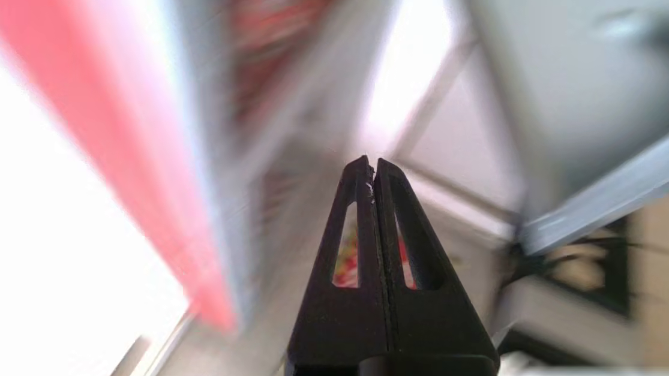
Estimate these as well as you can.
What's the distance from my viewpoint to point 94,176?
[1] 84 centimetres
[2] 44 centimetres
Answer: 2
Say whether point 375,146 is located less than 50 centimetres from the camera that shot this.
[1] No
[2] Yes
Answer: 1
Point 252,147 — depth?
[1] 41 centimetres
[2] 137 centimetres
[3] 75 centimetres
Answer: 1
